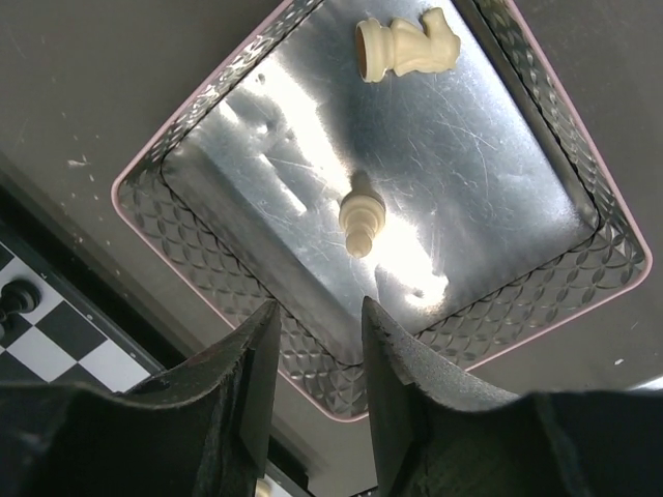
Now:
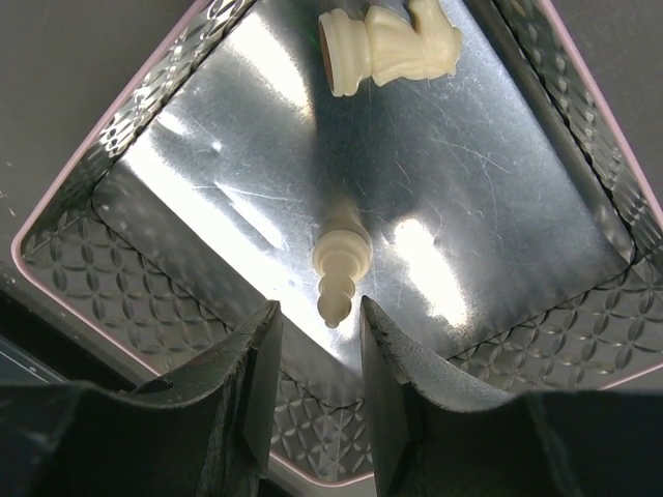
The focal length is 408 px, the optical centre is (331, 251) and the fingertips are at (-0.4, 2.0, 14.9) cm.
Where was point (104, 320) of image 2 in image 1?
[170, 256]
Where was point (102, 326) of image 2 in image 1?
[169, 260]
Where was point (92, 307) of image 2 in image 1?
[162, 245]
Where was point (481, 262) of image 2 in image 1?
[475, 226]
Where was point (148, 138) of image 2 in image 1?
[215, 115]
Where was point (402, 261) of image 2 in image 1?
[411, 223]
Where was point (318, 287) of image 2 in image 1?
[344, 235]
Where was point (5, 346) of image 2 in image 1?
[70, 292]
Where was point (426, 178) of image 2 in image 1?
[432, 153]
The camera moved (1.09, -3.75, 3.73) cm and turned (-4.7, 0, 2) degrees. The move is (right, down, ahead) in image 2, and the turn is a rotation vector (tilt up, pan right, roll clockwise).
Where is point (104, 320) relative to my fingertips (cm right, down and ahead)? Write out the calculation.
Same point in image 1: (170, 256)
Lens distortion: small
With the camera's turn undone = (170, 256) rotated by (4.7, 0, -2) degrees = (169, 228)
Parallax in y = 228 − 320 = -92 px
Pixels from centre = 228 − 251 = -23 px
Depth = (focal length × move down − pixels from centre × move ahead) ÷ parallax = (408 × (-3.75) − (-23) × 3.73) ÷ (-92) = (-1530 − (-85.79)) ÷ (-92) = -1444.21 ÷ (-92) = 15.7 cm
Right of the camera ≈ -8.9 cm
Down from the camera ≈ 2.7 cm
From the fingertips = (right, down, depth) − fingertips = (-8.9, 2.7, 15.7) − (-0.4, 2.0, 14.9) = (-8.5, 0.7, 0.8) cm
Between the fingers? no
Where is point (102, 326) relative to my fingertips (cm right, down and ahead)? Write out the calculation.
Same point in image 1: (169, 260)
Lens distortion: small
With the camera's turn undone = (169, 260) rotated by (4.7, 0, -2) degrees = (169, 232)
Parallax in y = 232 − 326 = -94 px
Pixels from centre = 232 − 251 = -19 px
Depth = (focal length × move down − pixels from centre × move ahead) ÷ parallax = (408 × (-3.75) − (-19) × 3.73) ÷ (-94) = (-1530 − (-70.87)) ÷ (-94) = -1459.13 ÷ (-94) = 15.5 cm
Right of the camera = (x − centre x) × depth ÷ focal length = (102 − 331) × 15.5 ÷ 408 = -8.7 cm
Down from the camera = (y − centre y) × depth ÷ focal length = (326 − 251) × 15.5 ÷ 408 = 2.8 cm
From the fingertips = (right, down, depth) − fingertips = (-8.7, 2.8, 15.5) − (-0.4, 2.0, 14.9) = (-8.3, 0.8, 0.6) cm
Between the fingers? no
